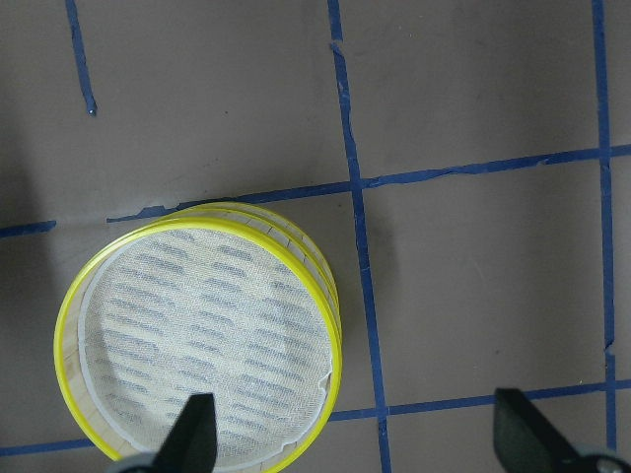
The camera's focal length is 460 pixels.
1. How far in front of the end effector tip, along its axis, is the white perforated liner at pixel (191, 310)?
about 21.7 cm
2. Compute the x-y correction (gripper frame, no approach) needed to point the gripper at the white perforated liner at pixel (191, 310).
left 11.6 cm, down 2.8 cm
